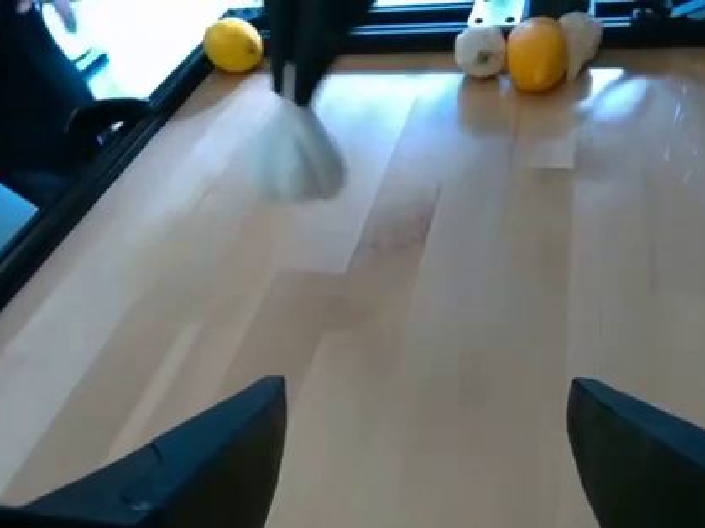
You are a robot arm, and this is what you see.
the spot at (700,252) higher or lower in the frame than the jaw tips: higher
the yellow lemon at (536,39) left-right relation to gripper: right
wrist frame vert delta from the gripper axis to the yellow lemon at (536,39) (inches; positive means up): 4.4
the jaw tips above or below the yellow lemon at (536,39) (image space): below
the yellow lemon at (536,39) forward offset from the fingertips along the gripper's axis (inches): 15.8
